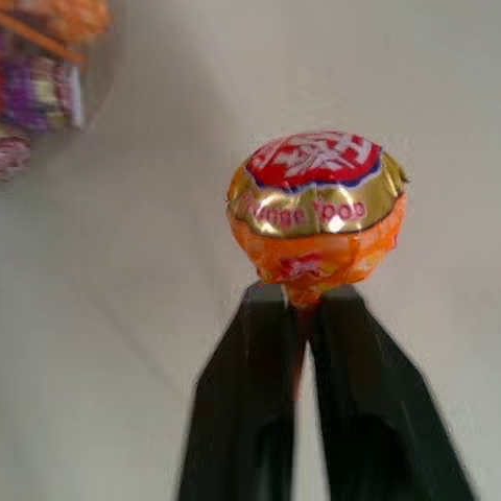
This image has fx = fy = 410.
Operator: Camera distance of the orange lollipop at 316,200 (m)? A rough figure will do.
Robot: 0.07 metres.
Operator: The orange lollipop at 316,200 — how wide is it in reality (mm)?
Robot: 35 millimetres.
